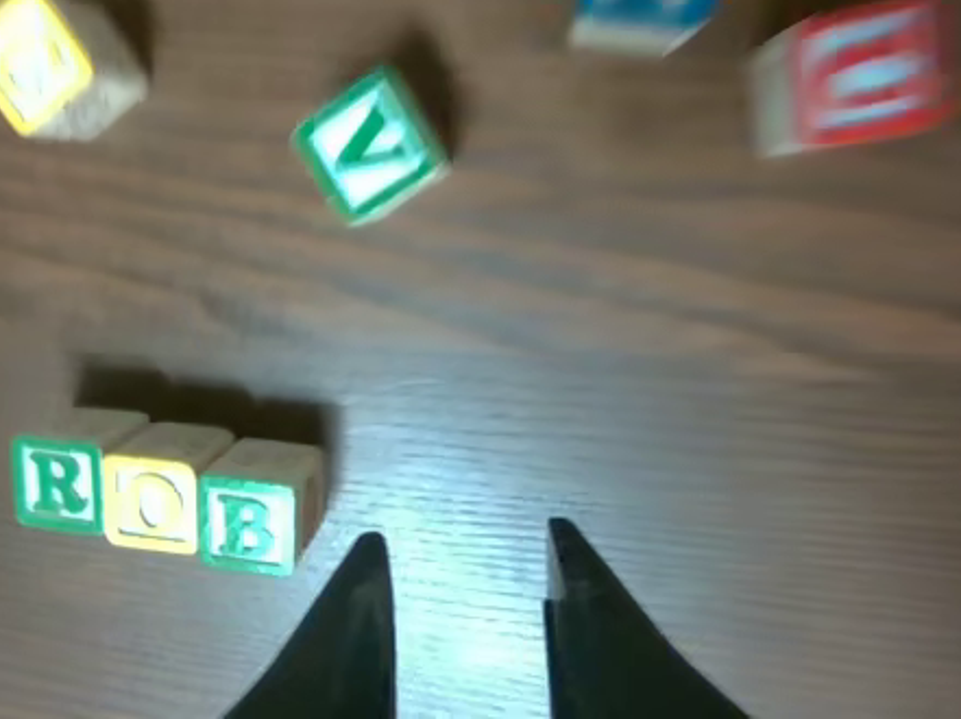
Operator: In the image, is the red-lettered wooden cube at x=853, y=86 up or down from the yellow-faced wooden cube at x=155, y=465?
Robot: Up
Operator: For a robot that picked up the yellow-faced wooden cube at x=155, y=465, which way would it carry it to reach the red-lettered wooden cube at x=853, y=86, left or right in the frame?
Robot: Right
Operator: In the frame, is the yellow-faced wooden cube at x=155, y=465 to the right or to the left of the green block at x=369, y=144?
Robot: Left
Operator: With an aperture of 50 mm, is the gripper wide enough for the green block at x=369, y=144? (yes/no)
Robot: Yes
Operator: Is the green block at x=369, y=144 down or up from the yellow-faced wooden cube at x=155, y=465 as it appears in the image?
Robot: Up
